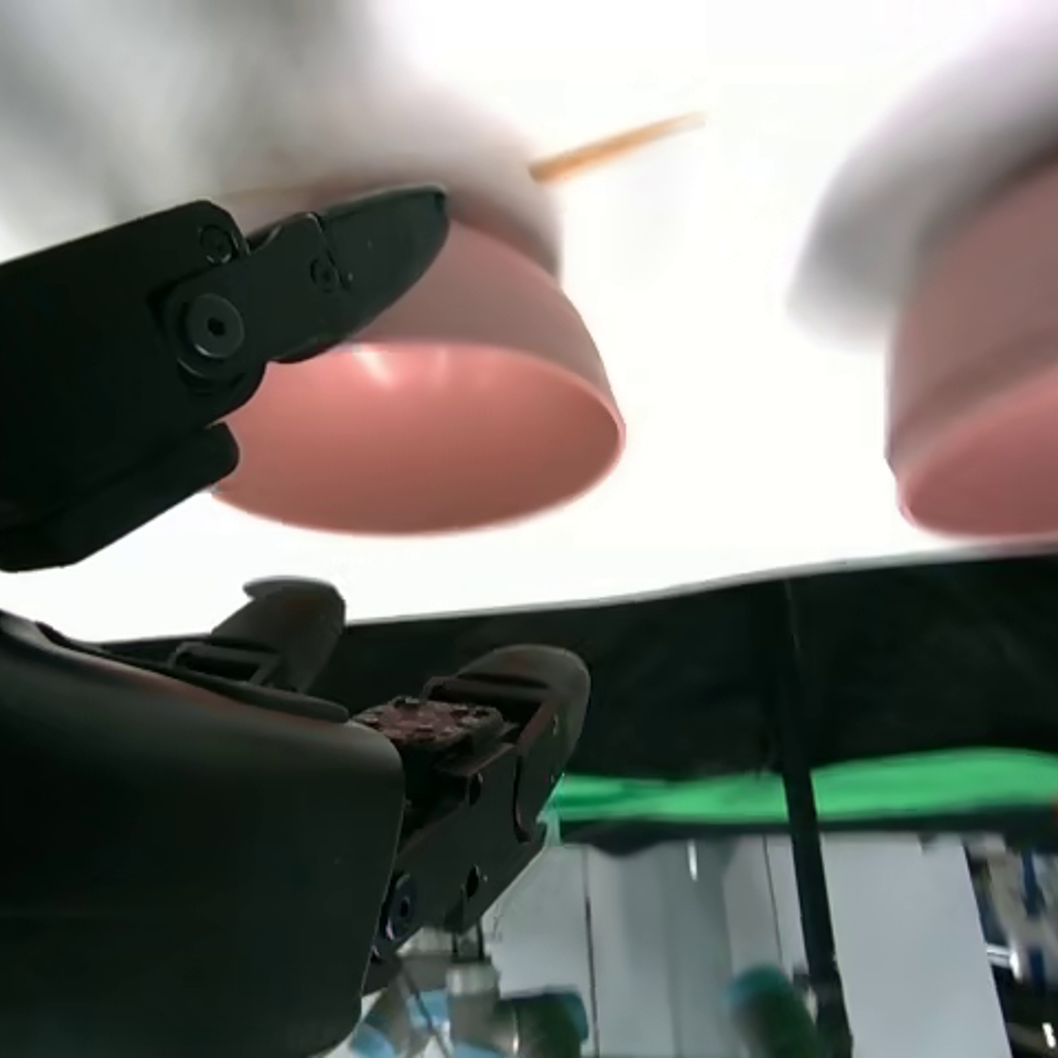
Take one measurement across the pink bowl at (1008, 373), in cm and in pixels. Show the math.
Real span ≈ 10.3 cm
Edges: (1008, 190), (1008, 536)
Apparent span = 536 - 190 = 346 px
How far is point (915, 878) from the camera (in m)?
1.690
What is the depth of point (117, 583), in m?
0.495
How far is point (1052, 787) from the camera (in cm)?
78.8
